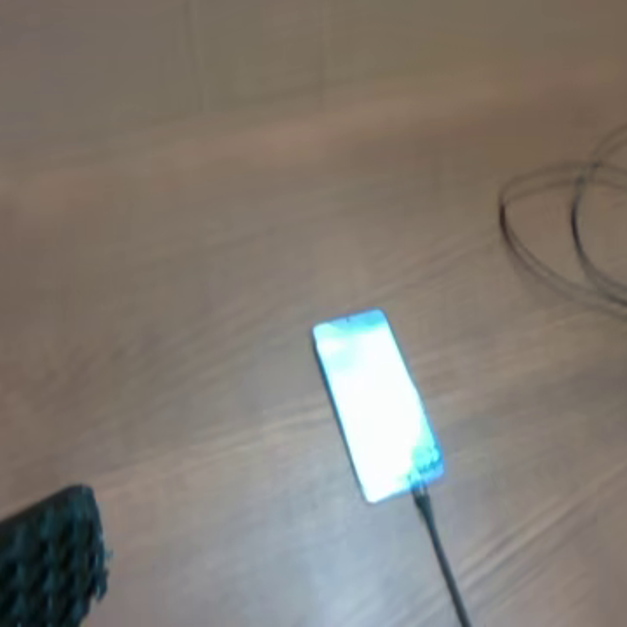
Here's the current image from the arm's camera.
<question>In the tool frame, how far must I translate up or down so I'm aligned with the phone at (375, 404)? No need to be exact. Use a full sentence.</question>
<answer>The up/down move of the end effector in its own frame that lines it up with the phone at (375, 404) is 22 centimeters down.</answer>
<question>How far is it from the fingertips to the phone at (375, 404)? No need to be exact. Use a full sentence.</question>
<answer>The phone at (375, 404) is located 41 centimeters from the end effector's fingertips.</answer>
